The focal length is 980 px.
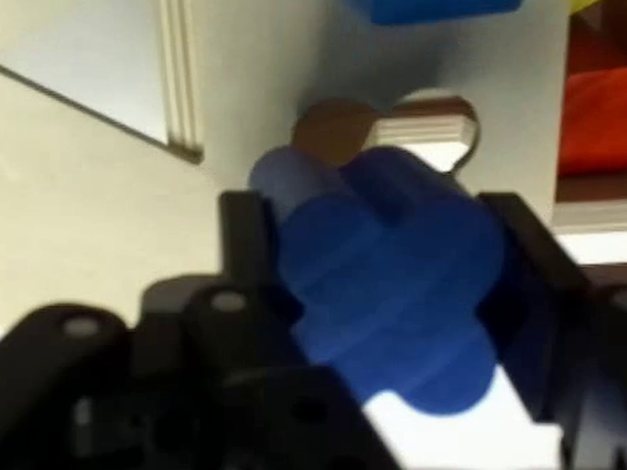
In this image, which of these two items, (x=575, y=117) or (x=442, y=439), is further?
(x=442, y=439)

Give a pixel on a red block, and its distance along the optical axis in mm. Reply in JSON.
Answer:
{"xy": [599, 113], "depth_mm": 272}

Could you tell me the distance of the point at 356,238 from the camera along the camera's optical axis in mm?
141

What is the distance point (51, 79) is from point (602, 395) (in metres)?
0.122

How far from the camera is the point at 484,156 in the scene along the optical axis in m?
0.204

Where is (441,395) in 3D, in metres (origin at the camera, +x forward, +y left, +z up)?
(0.150, -0.018, -0.023)

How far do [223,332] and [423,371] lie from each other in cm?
3.8

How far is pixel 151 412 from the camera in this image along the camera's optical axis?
0.119 meters

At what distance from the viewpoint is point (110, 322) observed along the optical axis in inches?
4.72

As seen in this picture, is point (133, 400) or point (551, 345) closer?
point (133, 400)

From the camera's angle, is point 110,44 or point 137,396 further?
point 110,44

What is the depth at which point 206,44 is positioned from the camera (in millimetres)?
190

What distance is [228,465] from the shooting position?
10.6 centimetres

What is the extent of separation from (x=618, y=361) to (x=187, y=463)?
0.052 meters

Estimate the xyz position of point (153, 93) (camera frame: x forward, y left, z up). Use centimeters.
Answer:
(19.4, 3.2, 2.8)

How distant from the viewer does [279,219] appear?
144mm

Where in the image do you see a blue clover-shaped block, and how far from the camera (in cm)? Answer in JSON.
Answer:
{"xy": [387, 290], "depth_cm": 14.1}

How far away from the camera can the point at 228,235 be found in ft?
0.485

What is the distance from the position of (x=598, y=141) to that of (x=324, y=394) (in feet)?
0.635
